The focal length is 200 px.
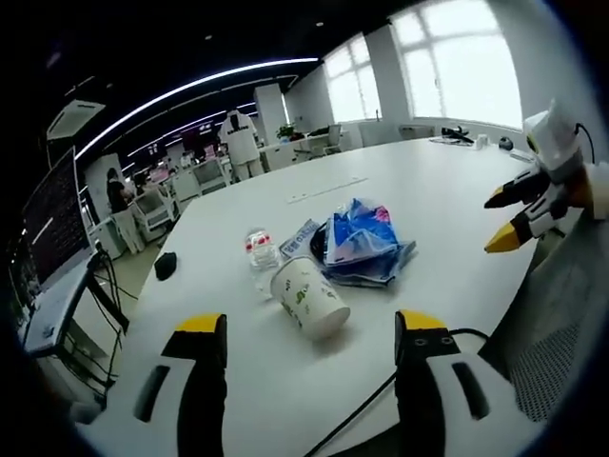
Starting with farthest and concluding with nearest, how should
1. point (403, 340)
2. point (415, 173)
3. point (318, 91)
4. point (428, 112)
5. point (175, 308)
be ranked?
point (318, 91)
point (428, 112)
point (415, 173)
point (175, 308)
point (403, 340)

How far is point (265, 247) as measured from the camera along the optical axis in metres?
0.313

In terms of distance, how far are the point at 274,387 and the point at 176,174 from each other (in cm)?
333.1

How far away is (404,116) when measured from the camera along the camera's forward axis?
8.296 feet

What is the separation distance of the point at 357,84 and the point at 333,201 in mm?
3959

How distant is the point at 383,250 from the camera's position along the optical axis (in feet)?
0.819

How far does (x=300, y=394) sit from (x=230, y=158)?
2.906m

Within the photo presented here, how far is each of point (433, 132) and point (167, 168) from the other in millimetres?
4111

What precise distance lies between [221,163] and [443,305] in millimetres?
2957

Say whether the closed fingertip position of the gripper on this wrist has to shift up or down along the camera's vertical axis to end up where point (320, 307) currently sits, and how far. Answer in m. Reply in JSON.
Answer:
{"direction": "down", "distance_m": 0.028}

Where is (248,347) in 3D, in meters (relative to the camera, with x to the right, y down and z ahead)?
(-0.077, 0.150, 0.210)

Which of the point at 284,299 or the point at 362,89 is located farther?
the point at 362,89

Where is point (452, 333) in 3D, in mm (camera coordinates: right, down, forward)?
(159, 120, 160)

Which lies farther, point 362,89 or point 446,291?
point 362,89

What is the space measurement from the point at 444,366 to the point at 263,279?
0.291 metres

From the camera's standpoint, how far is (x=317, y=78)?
4272 mm

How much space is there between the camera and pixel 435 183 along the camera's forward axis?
532mm

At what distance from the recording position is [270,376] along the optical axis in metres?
0.171

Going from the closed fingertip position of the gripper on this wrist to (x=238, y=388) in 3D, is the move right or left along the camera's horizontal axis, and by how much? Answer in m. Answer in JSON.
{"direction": "left", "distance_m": 0.078}

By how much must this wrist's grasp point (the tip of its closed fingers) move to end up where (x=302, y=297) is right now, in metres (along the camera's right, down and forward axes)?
(-0.007, 0.022, 0.074)

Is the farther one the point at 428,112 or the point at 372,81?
the point at 372,81

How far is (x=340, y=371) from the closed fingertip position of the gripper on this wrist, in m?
0.111

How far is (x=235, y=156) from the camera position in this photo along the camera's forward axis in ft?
8.316

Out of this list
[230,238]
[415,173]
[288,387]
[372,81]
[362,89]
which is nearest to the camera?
[288,387]

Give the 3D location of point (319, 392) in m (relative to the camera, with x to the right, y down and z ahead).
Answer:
(0.008, 0.164, 0.148)

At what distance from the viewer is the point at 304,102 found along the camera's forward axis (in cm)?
533.7

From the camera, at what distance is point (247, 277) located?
0.335m
